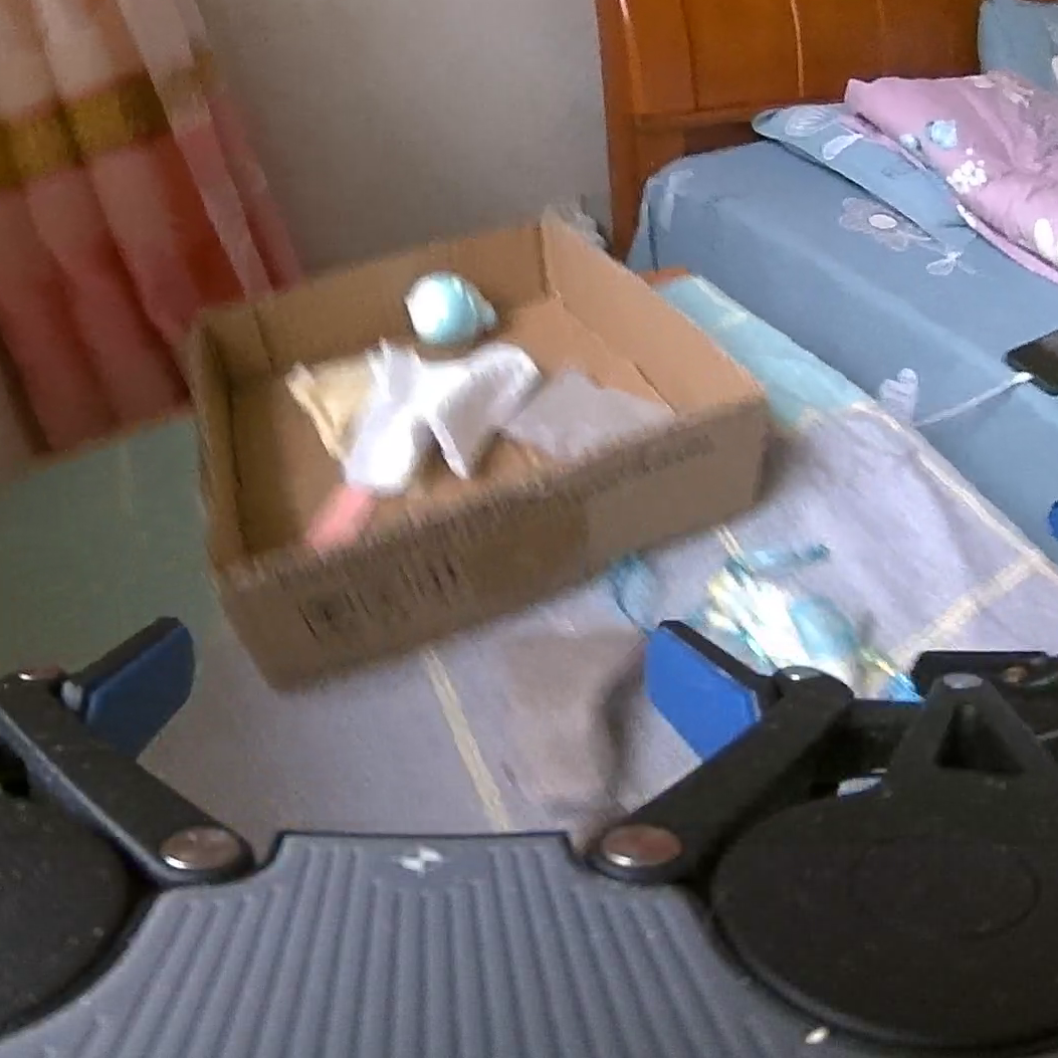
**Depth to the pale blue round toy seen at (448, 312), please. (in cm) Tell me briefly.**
The depth of the pale blue round toy seen at (448, 312) is 47 cm.

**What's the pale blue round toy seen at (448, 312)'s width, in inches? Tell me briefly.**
The real width of the pale blue round toy seen at (448, 312) is roughly 2 in.

